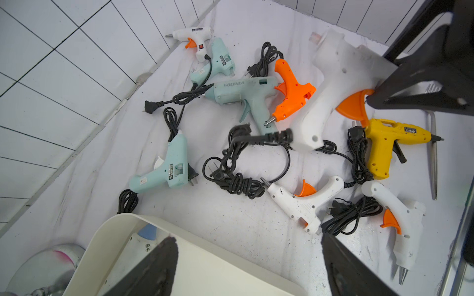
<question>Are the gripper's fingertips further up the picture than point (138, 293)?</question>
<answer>yes</answer>
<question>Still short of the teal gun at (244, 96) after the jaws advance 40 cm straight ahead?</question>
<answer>no</answer>
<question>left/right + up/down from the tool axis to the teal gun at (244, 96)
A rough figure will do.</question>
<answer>0 cm to the left, 2 cm up</answer>
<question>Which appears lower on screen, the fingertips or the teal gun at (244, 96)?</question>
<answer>the fingertips</answer>
